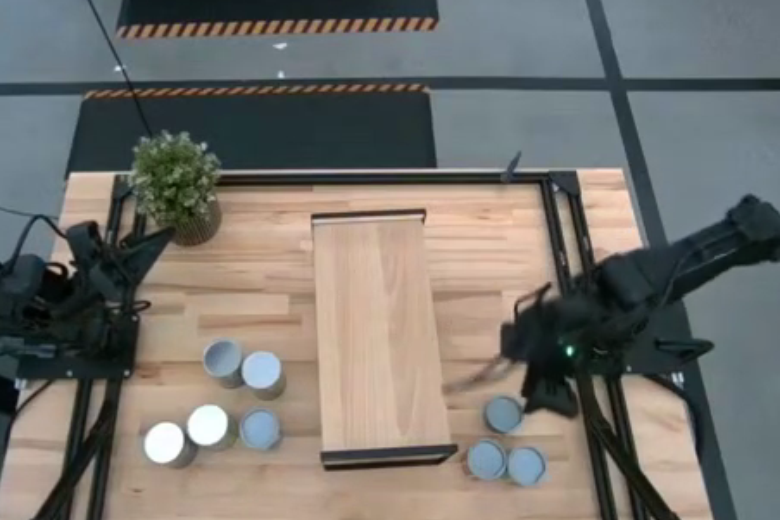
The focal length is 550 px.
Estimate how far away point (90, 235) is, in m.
0.773
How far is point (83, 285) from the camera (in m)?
0.774
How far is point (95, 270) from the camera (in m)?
0.702
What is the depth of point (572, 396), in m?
0.713
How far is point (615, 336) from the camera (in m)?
0.893
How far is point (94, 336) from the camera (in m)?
0.912
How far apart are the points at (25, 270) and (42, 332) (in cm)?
24.5
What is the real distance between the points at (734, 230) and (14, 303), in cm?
98.3
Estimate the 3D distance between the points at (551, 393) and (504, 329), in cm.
10.8
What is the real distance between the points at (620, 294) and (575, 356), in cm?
11.9
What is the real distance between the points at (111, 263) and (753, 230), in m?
0.822
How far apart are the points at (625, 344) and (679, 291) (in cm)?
12.8
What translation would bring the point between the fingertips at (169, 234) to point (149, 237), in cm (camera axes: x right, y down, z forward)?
-3.9, 0.4, 2.6
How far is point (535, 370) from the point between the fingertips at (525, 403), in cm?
5.3
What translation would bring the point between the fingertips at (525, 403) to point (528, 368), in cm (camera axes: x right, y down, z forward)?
0.4, -5.3, -0.5
